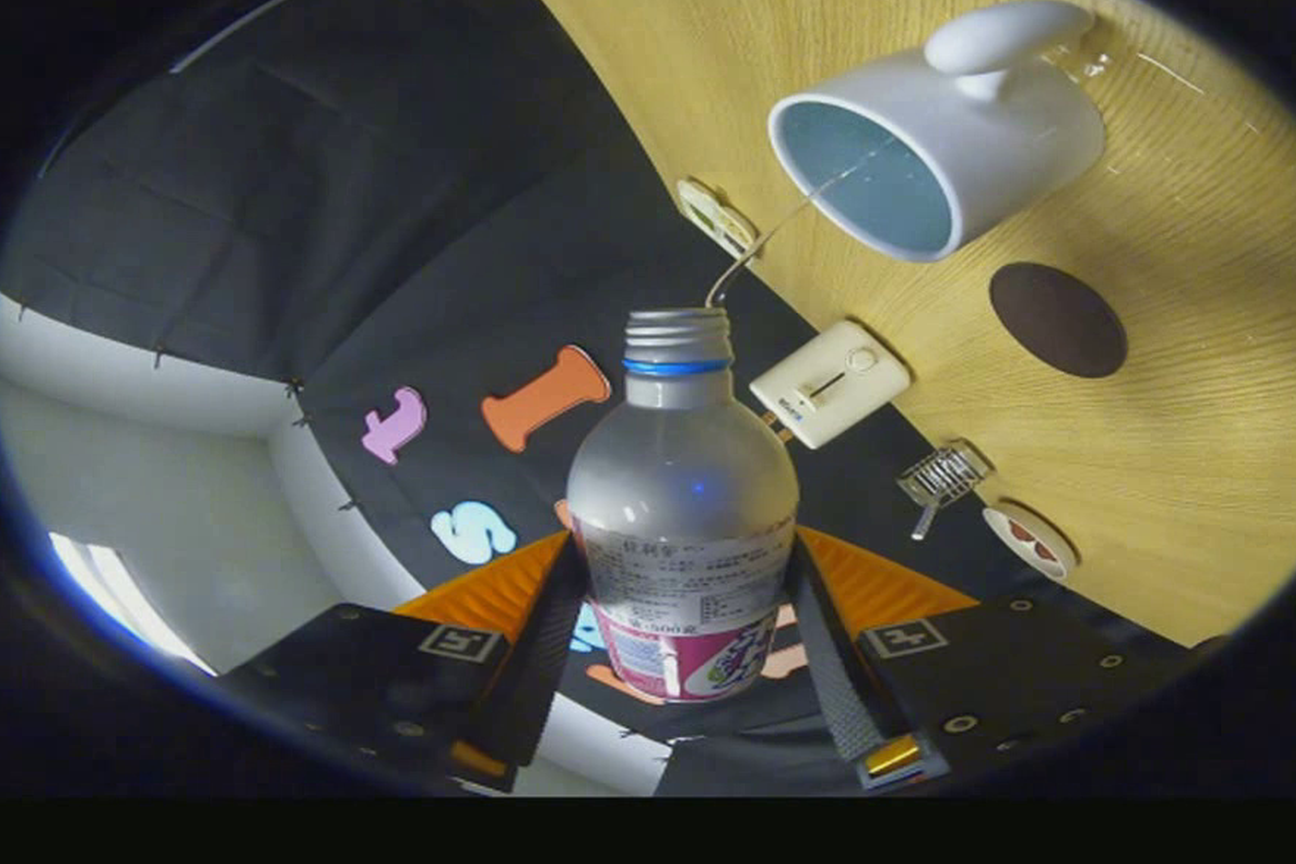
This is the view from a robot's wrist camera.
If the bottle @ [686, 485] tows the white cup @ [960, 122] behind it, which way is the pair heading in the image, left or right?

left

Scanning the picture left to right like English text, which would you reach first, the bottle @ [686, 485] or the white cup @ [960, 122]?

the bottle

